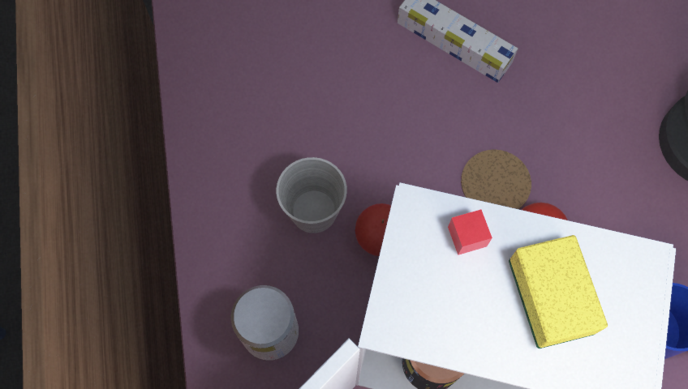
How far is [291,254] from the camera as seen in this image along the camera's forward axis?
1056mm

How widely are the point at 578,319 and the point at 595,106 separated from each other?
53.4 centimetres

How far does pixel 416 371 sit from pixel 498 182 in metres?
0.319

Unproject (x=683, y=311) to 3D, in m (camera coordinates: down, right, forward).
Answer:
(0.148, 0.429, 0.995)

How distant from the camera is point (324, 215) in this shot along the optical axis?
107.1 centimetres

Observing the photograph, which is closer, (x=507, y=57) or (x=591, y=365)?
(x=591, y=365)

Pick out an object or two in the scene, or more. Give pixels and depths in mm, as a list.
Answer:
- sponge [556, 292]: 687 mm
- box [457, 36]: 1120 mm

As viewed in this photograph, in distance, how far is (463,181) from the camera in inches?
42.83

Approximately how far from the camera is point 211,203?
108.1cm

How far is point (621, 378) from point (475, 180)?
434 mm

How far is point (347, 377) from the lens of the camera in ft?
2.691

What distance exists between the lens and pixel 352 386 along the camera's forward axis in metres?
0.970

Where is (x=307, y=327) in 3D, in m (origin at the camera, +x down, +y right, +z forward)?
(0.173, -0.048, 1.023)

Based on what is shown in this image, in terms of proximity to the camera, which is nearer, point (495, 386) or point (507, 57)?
point (495, 386)

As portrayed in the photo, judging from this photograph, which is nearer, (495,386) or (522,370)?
(522,370)

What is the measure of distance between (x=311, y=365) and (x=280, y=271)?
13.1 centimetres

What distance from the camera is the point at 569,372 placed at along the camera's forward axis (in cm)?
70.3

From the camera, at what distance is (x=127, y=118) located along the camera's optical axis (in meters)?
1.257
